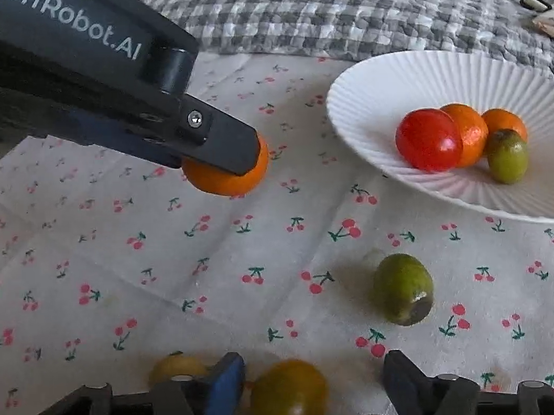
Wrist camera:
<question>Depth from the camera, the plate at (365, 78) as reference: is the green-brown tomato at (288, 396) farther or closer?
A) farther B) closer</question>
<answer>B</answer>
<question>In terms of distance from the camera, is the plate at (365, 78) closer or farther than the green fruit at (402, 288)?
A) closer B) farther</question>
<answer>B</answer>
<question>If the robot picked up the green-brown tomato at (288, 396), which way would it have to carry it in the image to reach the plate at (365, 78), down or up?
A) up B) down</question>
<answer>A</answer>
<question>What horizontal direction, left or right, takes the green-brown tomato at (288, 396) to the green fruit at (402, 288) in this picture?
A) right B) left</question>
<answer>A</answer>
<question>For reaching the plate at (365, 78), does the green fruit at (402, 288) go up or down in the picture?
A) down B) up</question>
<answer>B</answer>
